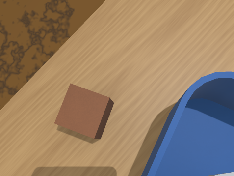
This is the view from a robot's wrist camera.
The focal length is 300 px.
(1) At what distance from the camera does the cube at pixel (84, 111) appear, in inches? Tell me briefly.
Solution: The cube at pixel (84, 111) sits 7in from the camera.
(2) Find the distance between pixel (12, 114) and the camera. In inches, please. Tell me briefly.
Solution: Pixel (12, 114) appears at a camera distance of 8in.
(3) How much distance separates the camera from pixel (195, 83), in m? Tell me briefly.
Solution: The distance from the camera to pixel (195, 83) is 0.13m.
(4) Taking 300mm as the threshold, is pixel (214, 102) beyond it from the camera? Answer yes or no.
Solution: no
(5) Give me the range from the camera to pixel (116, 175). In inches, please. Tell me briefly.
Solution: The z-distance from the camera to pixel (116, 175) is 8in.
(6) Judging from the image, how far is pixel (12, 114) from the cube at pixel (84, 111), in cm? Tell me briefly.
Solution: The straight-line distance between pixel (12, 114) and the cube at pixel (84, 111) is 6cm.
